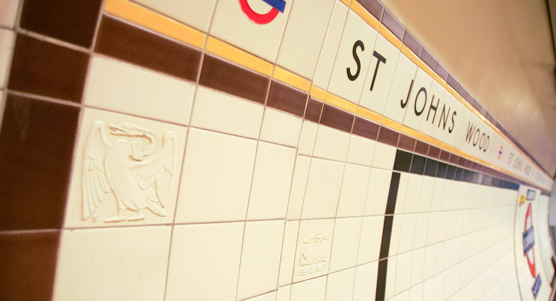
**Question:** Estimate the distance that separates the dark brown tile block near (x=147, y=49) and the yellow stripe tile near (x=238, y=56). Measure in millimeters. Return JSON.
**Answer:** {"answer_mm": 154}

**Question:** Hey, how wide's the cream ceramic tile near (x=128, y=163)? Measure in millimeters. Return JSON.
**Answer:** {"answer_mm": 167}

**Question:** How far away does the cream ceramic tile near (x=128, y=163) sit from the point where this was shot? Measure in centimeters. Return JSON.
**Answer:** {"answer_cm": 47.8}

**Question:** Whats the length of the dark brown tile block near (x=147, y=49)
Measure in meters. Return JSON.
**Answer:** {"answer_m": 0.144}

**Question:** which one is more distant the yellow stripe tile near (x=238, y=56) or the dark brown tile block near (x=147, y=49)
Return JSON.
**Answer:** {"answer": "yellow stripe tile"}

